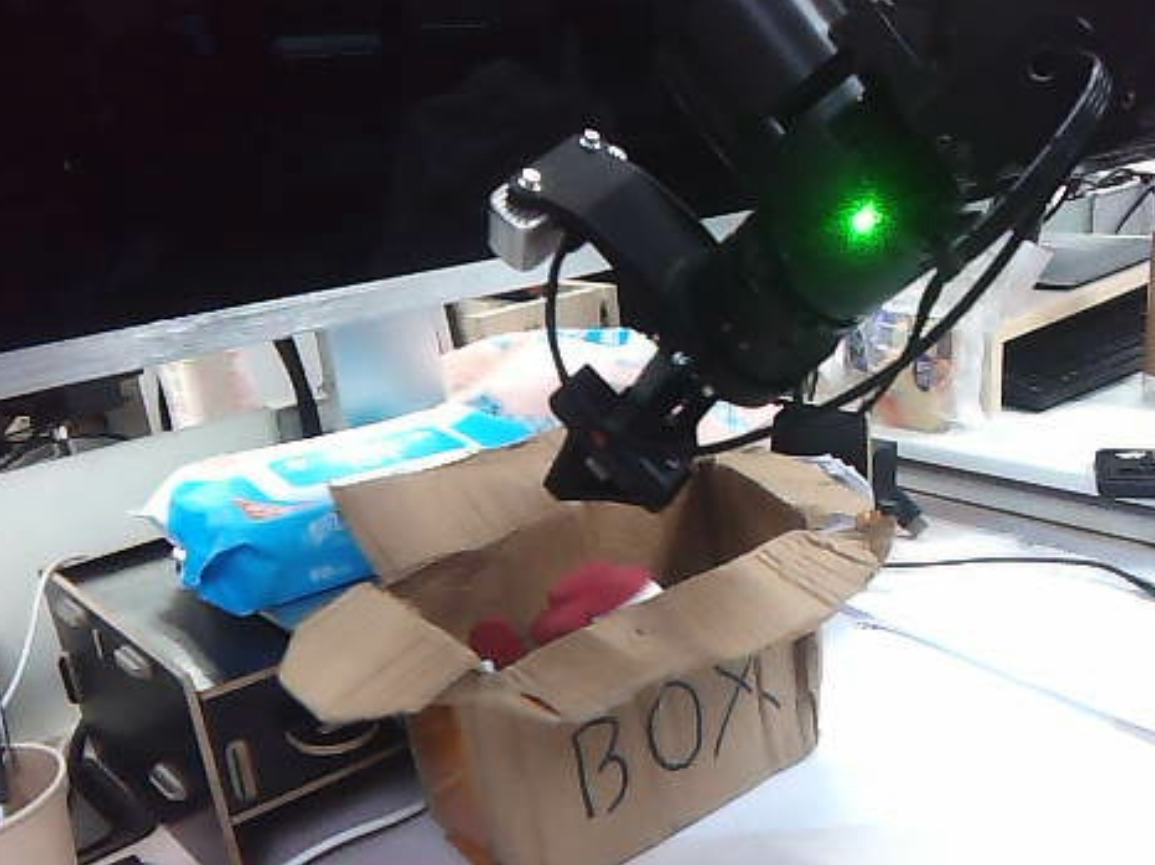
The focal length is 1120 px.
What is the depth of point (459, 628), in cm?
56.1
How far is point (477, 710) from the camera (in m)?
0.464
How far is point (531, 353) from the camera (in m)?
0.749
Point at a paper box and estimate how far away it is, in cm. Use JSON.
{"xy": [568, 759], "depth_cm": 49.9}
